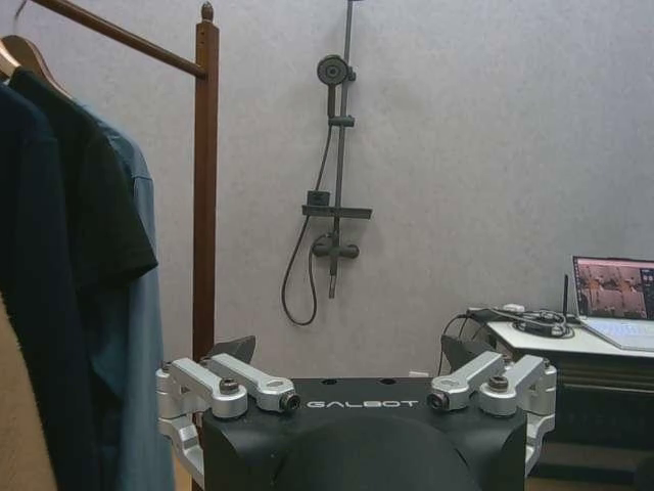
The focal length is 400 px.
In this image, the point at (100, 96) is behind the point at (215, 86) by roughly 81 cm.
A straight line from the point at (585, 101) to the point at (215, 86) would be 149 cm long.
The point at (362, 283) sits 173 cm from the camera.
